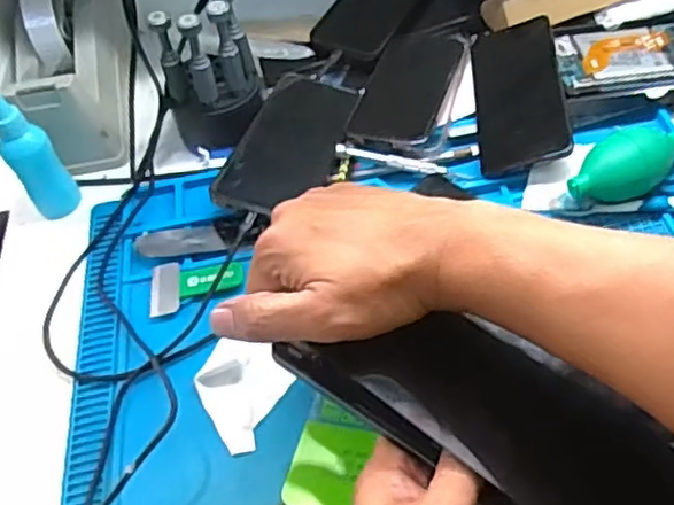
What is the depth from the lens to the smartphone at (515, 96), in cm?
60.6
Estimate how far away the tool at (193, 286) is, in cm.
51.3
